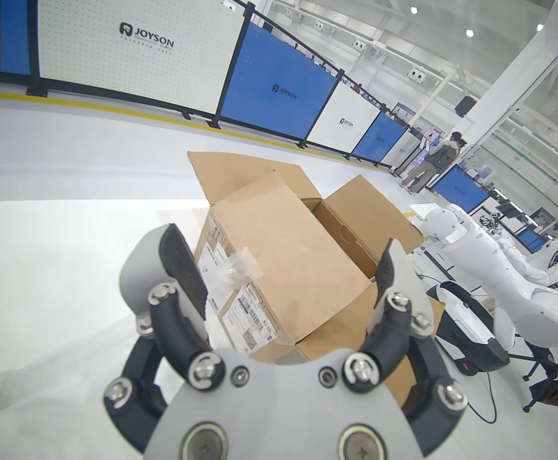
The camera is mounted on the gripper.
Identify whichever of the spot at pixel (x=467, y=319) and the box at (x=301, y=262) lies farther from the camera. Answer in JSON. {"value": "spot at pixel (x=467, y=319)"}
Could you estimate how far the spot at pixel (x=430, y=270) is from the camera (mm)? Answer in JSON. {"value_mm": 2438}
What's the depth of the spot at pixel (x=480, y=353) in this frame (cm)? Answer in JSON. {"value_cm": 138.0}
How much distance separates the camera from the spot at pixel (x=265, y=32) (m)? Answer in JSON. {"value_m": 1.904}
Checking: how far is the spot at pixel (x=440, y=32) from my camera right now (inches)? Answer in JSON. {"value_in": 160.5}
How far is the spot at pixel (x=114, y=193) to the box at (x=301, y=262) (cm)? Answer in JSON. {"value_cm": 135.4}
